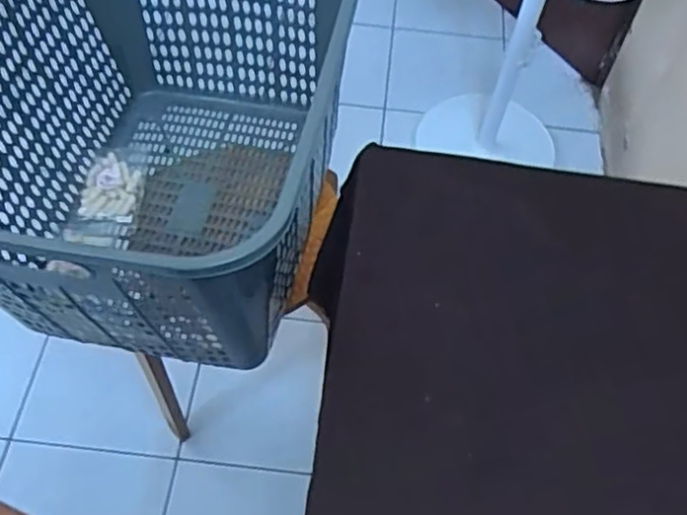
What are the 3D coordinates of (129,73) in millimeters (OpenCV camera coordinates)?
(-336, -289, 1099)

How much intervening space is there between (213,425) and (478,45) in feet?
4.232

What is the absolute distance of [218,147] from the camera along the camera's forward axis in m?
1.084

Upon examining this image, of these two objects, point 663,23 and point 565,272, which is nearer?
point 565,272

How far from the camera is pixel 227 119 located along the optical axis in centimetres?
110.5

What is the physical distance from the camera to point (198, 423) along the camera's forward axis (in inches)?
51.52

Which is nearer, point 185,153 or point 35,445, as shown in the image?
point 185,153

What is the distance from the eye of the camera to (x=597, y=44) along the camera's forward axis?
1.726 meters

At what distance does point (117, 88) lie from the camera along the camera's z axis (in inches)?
42.74

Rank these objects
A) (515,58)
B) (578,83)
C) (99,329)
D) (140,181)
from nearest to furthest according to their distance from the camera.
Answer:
(99,329), (140,181), (515,58), (578,83)

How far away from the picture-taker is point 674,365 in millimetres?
564

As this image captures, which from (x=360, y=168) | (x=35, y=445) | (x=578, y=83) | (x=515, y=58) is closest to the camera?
(x=360, y=168)

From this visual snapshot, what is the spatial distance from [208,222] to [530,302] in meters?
0.558

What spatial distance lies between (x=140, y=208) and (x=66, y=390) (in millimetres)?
462

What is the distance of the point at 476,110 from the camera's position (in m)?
1.687

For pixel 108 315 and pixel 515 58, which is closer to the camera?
pixel 108 315

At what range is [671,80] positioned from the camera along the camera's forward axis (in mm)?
1451

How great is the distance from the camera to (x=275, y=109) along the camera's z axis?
1114mm

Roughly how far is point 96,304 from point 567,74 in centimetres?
144.4

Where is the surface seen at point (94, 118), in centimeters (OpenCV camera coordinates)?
(-37.7, -21.0, 106.2)

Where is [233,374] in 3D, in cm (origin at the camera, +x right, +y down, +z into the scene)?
(-21.3, 22.6, 136.1)

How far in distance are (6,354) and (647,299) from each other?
136.4cm

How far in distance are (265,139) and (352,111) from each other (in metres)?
0.756
